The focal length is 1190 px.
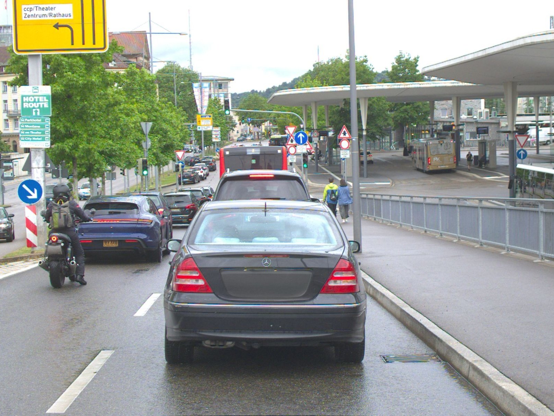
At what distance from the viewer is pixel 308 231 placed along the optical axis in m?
10.4

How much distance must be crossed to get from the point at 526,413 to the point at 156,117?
5071 centimetres

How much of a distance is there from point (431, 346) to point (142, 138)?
46.2m

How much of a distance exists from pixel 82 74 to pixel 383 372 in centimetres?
2924

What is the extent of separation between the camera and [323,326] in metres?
9.16

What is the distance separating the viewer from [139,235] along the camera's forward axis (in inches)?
929

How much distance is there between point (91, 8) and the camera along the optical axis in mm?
28973

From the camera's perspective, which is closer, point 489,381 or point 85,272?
point 489,381

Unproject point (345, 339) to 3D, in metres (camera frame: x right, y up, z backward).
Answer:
(0.53, -1.00, -9.15)

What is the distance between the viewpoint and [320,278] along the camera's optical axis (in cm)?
920

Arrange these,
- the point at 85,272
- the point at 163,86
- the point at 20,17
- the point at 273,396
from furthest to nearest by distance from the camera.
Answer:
the point at 163,86 → the point at 20,17 → the point at 85,272 → the point at 273,396

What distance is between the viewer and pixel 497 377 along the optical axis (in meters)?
8.67

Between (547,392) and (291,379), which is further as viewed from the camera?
(291,379)

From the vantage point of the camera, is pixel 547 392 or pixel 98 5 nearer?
pixel 547 392

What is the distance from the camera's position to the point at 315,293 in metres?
9.17

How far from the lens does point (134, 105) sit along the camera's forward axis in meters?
56.8

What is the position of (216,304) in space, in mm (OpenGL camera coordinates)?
(-468, -745, -9170)

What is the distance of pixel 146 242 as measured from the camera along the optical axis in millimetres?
23471

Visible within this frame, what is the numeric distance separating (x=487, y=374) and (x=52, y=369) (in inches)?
146

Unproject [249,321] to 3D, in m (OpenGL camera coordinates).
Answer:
(-0.21, -0.87, -9.22)

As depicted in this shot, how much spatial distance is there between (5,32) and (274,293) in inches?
837

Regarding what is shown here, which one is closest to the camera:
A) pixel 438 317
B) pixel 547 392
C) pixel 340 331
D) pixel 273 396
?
pixel 547 392

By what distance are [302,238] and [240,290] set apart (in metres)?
1.01
